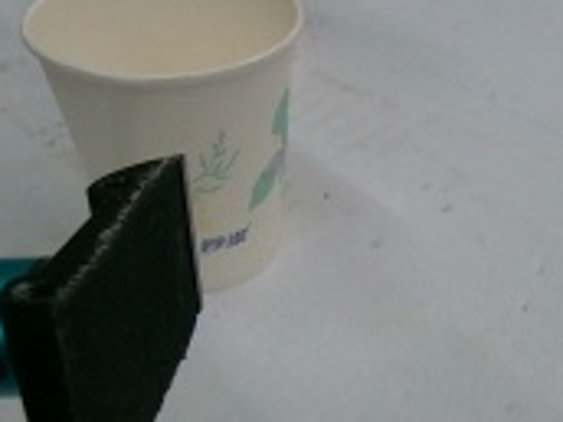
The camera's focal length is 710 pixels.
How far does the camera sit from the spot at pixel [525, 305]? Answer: Around 215 millimetres
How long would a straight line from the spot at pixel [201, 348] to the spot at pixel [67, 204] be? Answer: Around 87 millimetres
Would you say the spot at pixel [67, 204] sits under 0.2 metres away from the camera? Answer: No
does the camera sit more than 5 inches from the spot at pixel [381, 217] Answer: Yes
